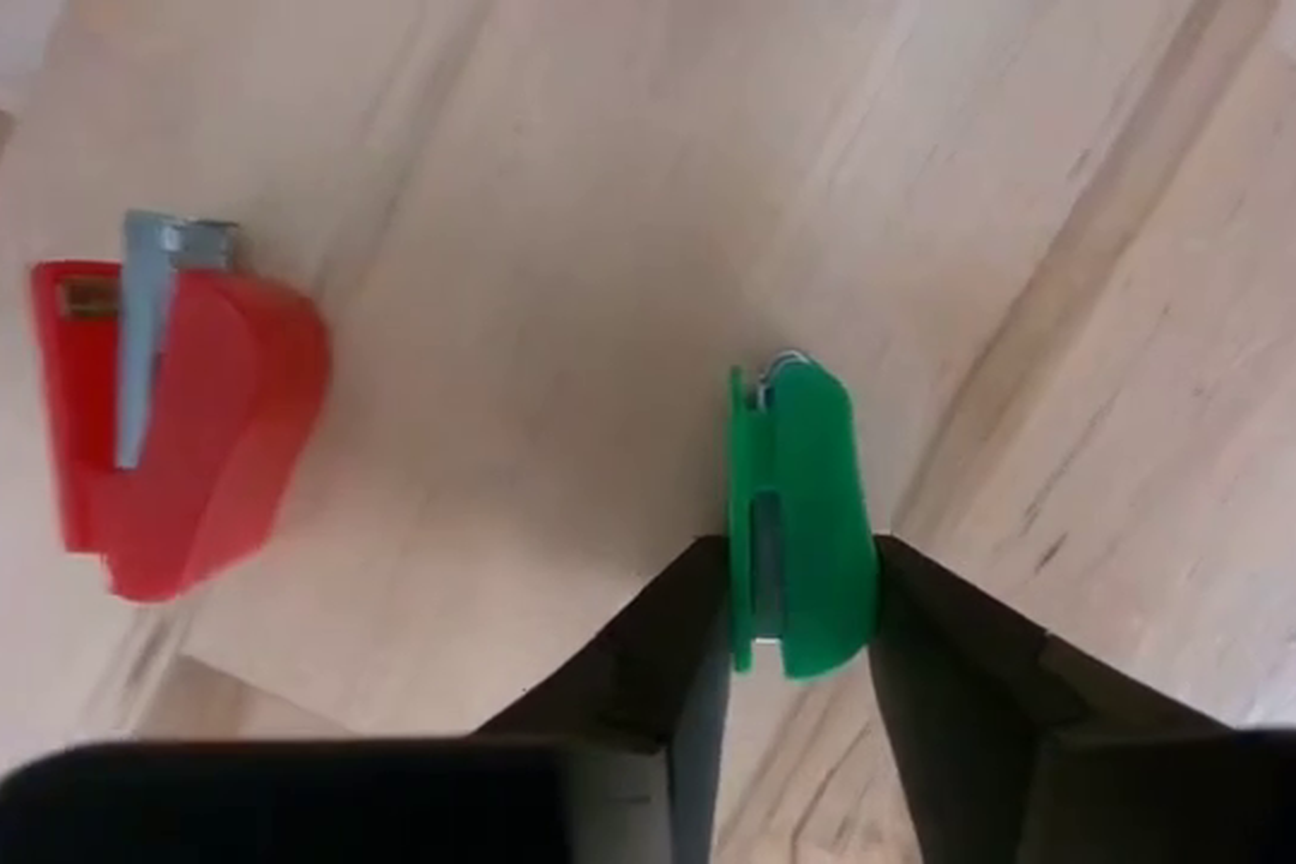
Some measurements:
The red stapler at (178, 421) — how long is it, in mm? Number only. 45
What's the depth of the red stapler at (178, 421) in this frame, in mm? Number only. 91
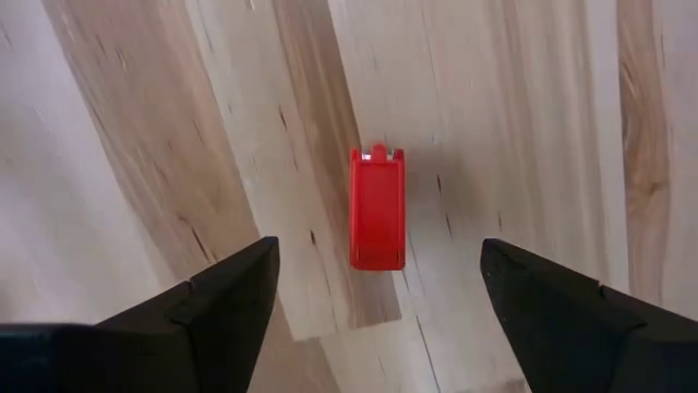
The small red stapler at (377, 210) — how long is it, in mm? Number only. 39
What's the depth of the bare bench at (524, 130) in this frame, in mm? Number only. 121
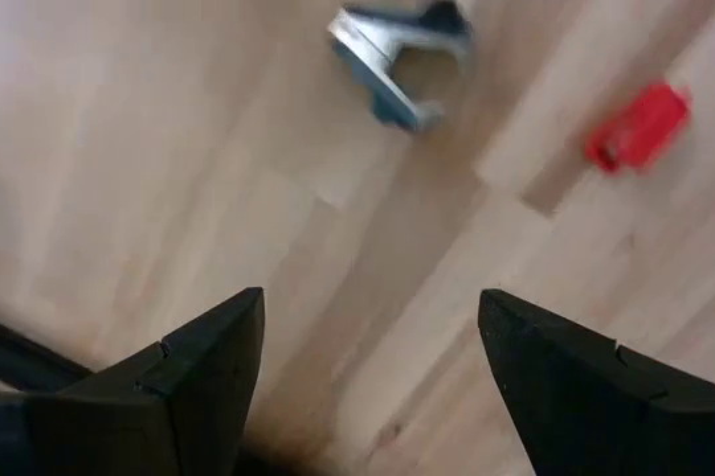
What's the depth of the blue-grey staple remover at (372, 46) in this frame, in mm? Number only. 172
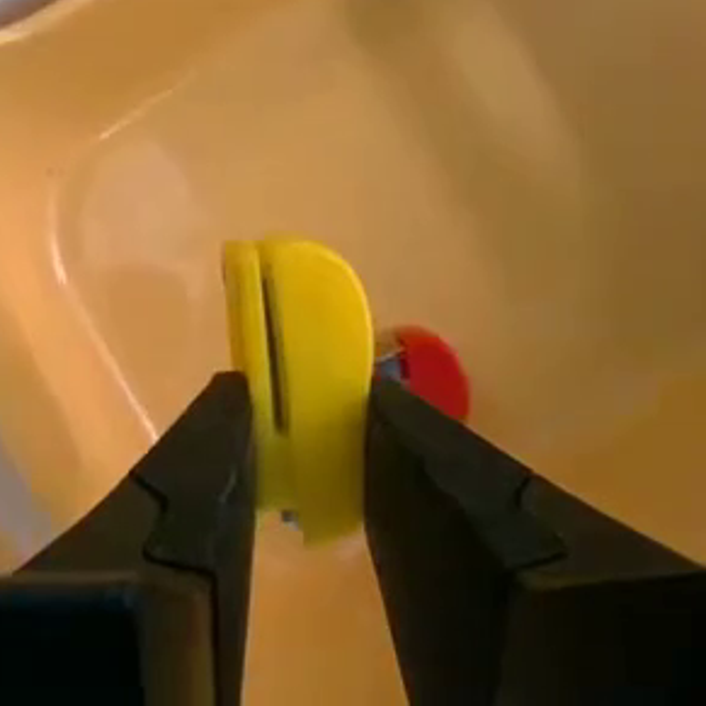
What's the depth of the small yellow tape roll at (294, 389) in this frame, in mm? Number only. 97
